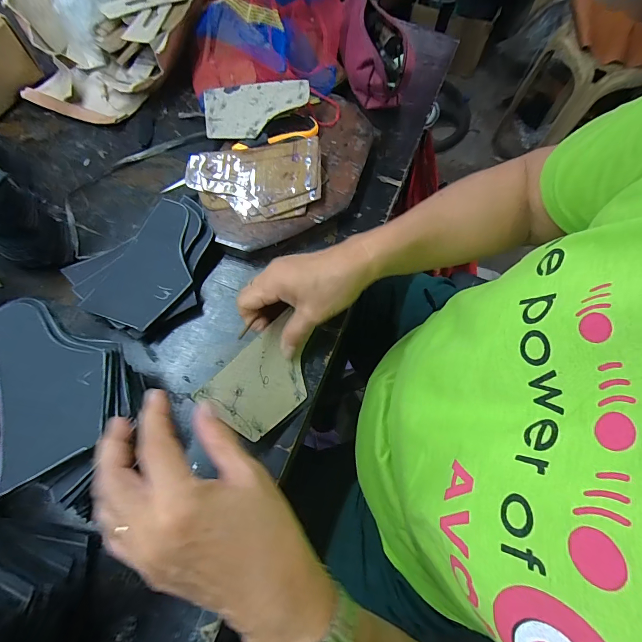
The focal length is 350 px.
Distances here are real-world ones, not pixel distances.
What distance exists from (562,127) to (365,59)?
1029mm

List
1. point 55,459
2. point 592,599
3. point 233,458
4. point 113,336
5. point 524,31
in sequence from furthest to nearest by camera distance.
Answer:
point 524,31 → point 113,336 → point 55,459 → point 233,458 → point 592,599

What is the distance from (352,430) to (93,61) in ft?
3.072

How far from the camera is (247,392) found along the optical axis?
31.7 centimetres

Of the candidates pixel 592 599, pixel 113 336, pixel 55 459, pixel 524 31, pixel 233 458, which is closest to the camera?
pixel 592 599

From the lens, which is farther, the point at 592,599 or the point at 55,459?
the point at 55,459

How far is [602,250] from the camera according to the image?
0.642 ft

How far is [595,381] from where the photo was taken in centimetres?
18.4

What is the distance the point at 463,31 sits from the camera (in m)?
1.392

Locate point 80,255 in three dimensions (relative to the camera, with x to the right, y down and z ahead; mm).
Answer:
(-267, -73, 389)

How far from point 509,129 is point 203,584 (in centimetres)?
172.7

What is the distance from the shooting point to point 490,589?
0.628ft

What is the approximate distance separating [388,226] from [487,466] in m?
0.214

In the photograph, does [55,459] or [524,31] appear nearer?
[55,459]

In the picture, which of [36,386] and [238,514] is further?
[36,386]

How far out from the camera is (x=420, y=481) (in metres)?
0.267

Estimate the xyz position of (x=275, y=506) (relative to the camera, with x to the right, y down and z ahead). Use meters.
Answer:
(-0.026, 0.106, 0.200)

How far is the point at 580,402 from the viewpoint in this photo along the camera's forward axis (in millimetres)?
189

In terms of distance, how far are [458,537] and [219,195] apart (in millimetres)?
390

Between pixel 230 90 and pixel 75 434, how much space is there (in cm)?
42.1

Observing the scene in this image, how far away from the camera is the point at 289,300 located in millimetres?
309

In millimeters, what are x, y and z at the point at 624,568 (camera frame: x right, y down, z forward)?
(122, 99, 141)

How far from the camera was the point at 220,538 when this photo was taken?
17.7 cm
